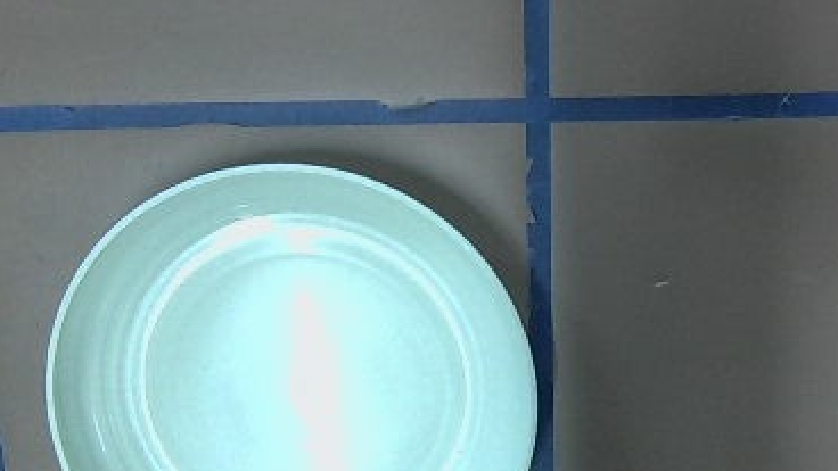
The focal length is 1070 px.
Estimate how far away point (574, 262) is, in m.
0.443
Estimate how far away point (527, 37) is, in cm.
42.3
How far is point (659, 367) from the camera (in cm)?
45.4
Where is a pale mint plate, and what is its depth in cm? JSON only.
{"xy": [288, 351], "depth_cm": 44.5}
